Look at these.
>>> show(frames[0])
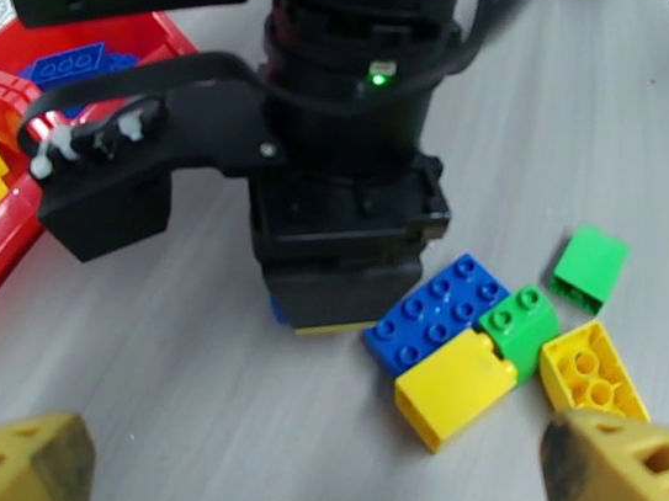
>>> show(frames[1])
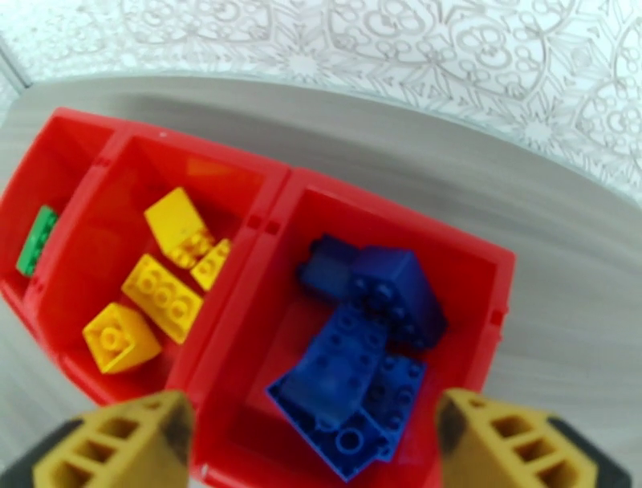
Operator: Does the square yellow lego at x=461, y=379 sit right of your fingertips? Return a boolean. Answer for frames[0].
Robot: True
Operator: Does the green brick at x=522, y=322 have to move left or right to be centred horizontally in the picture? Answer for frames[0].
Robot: left
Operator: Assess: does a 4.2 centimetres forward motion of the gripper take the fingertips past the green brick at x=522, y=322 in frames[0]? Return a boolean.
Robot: False
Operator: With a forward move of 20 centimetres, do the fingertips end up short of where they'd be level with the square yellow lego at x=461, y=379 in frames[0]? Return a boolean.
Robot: False
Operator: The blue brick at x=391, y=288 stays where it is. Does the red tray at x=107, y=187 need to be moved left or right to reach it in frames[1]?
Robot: right
